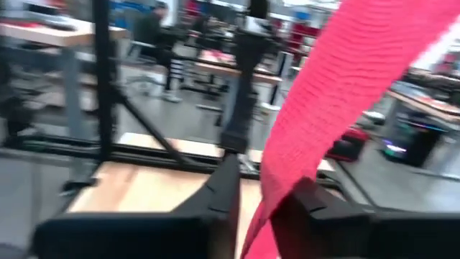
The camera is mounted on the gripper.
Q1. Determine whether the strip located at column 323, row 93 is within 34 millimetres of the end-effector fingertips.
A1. no

